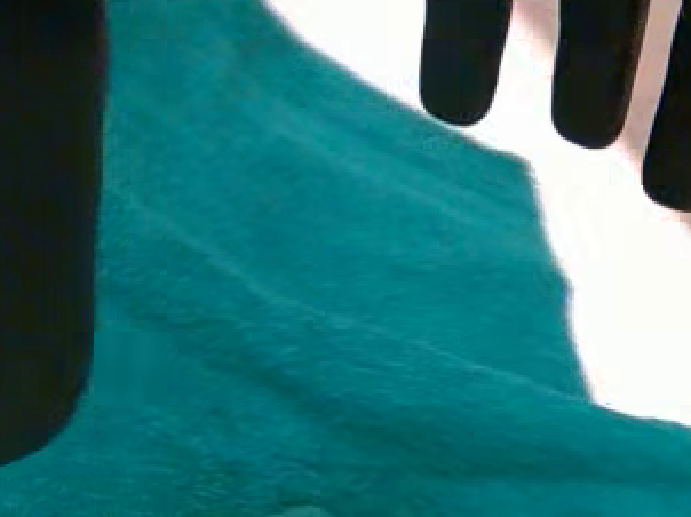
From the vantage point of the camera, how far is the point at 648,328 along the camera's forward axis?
576 millimetres

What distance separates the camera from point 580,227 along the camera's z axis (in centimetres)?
62.6

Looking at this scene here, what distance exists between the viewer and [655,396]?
1.738ft

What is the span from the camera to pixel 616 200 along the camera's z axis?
2.231ft

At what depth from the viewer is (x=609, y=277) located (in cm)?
59.9
